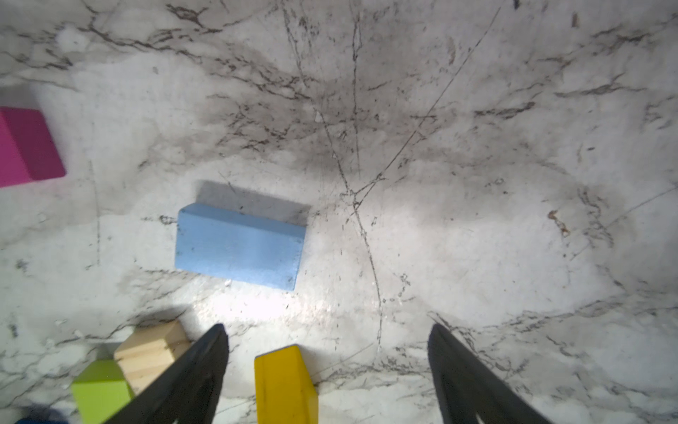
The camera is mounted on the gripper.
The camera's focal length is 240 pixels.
Question: What's the camera's distance to the light blue brick at pixel column 240, row 250? (Unit: inches)
Answer: Around 5 in

Question: What's the camera's distance to the point at column 343, row 109? (Unit: inches)
Answer: Around 5 in

Question: What's the camera's distance to the point at column 425, row 283? (Unit: inches)
Answer: Around 5 in

